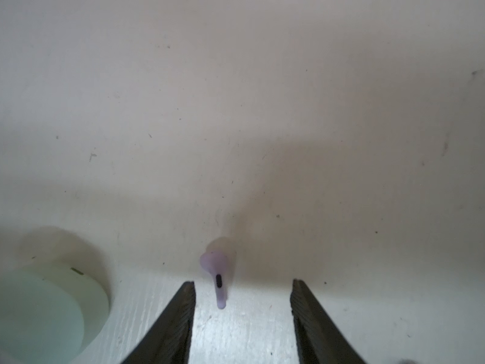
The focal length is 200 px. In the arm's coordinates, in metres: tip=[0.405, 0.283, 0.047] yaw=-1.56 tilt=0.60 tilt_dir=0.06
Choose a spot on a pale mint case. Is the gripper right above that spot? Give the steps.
Pale mint case: at (39, 309)
Going straight down, the gripper lands at: (242, 269)
Error right in the picture ≈ -0.106 m
Error up in the picture ≈ -0.013 m
Picture right, in the arm's axes = (cos(yaw), sin(yaw)) = (cos(-1.56), sin(-1.56)) = (0.011, -1.000)
Picture up, in the arm's axes = (-sin(yaw), cos(yaw)) = (1.000, 0.011)
Move = error right × picture right + error up × picture up = -0.106 × (0.011, -1.000) + (-0.013) × (1.000, 0.011) = (-0.014, 0.106) m
New position = tip + move = (0.405, 0.283) + (-0.014, 0.106) = (0.391, 0.389) m
Distance to move = √((-0.014)² + 0.106²) = 0.107 m
Lined up (within 0.02 m)? 0.107 ≥ 0.02, so no
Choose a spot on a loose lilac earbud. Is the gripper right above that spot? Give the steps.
Loose lilac earbud: at (217, 272)
Going straight down, the gripper lands at: (242, 269)
Error right in the picture ≈ -0.016 m
Error up in the picture ≈ -0.002 m
Picture right, in the arm's axes = (cos(yaw), sin(yaw)) = (cos(-1.56), sin(-1.56)) = (0.011, -1.000)
Picture up, in the arm's axes = (-sin(yaw), cos(yaw)) = (1.000, 0.011)
Move = error right × picture right + error up × picture up = -0.016 × (0.011, -1.000) + (-0.002) × (1.000, 0.011) = (-0.002, 0.016) m
New position = tip + move = (0.405, 0.283) + (-0.002, 0.016) = (0.403, 0.299) m
Distance to move = √((-0.002)² + 0.016²) = 0.016 m
Lined up (within 0.02 m)? 0.016 < 0.02, so yes
